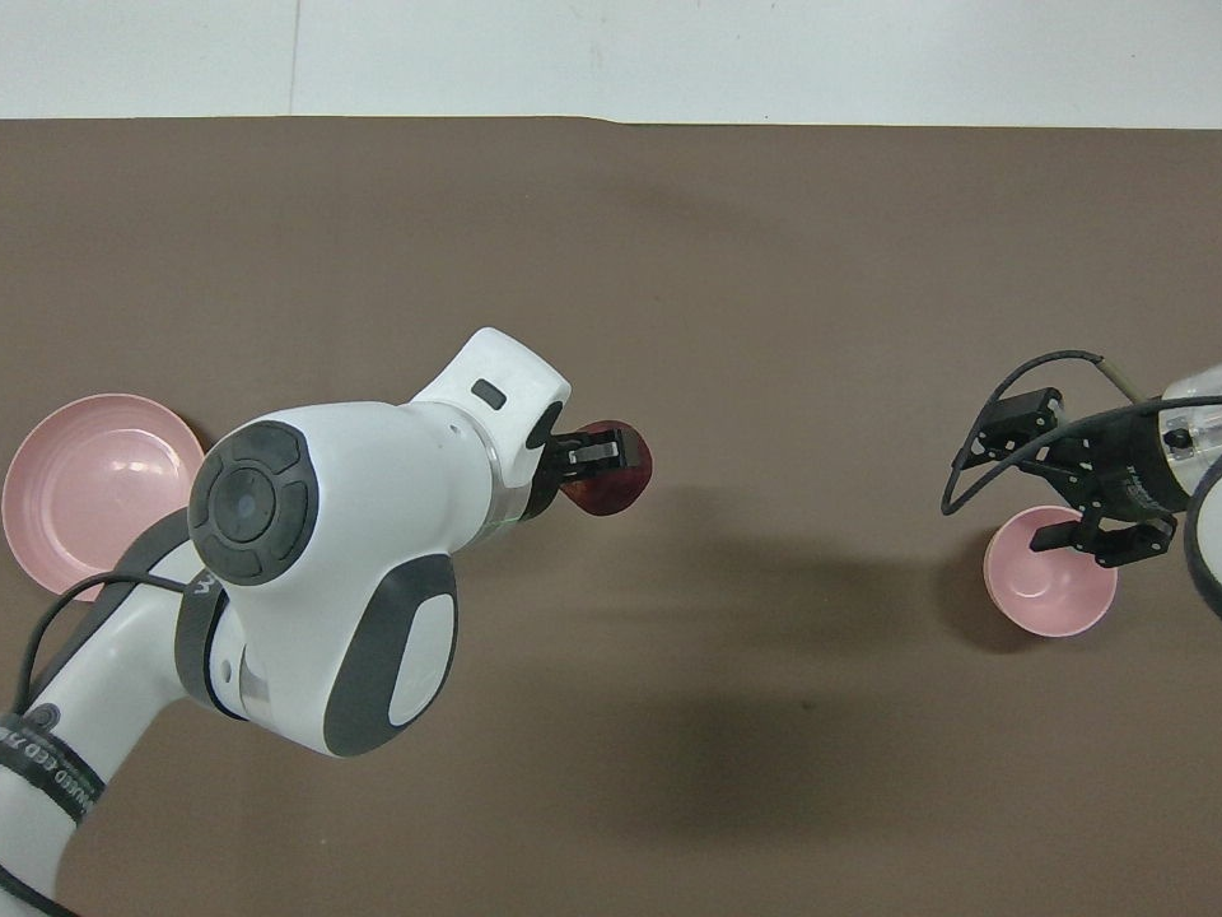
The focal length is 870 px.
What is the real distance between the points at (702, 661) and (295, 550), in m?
0.542
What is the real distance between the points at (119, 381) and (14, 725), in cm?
58.0
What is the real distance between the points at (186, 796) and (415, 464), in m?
0.601
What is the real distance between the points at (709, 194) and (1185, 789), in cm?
75.7
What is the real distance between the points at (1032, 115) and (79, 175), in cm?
102.1
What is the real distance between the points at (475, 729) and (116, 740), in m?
0.433
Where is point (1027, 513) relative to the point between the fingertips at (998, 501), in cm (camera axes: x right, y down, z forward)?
9.3, 2.0, 16.4
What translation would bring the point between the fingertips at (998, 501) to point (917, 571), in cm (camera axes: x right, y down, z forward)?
-1.1, 7.8, 17.9
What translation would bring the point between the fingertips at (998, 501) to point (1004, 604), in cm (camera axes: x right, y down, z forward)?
7.0, 10.9, 16.4
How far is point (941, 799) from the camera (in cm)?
84.1
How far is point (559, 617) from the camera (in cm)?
85.8
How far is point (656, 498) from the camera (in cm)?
87.8
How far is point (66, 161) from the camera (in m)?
0.925
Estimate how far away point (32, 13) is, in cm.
95.3
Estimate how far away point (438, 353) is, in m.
0.893
